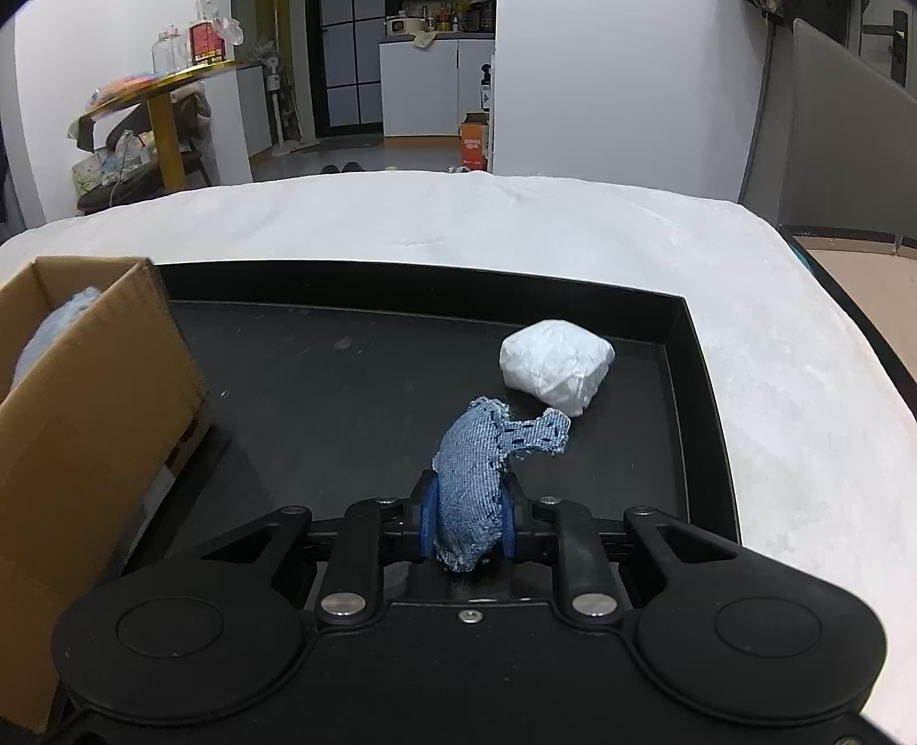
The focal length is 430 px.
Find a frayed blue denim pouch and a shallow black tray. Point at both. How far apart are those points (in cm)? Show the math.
Frayed blue denim pouch: pixel (479, 465), depth ≈ 12.5 cm
Shallow black tray: pixel (697, 402), depth ≈ 15.8 cm
Difference across the image ≈ 9.2 cm
Depth difference = 15.8 − 12.5 = 3.3 cm
Straight-line distance = √(difference across the image² + depth difference²) = √(9.2² + 3.3²) = 9.8 cm
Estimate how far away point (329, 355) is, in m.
0.211
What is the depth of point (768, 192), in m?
0.945
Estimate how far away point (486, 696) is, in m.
0.043
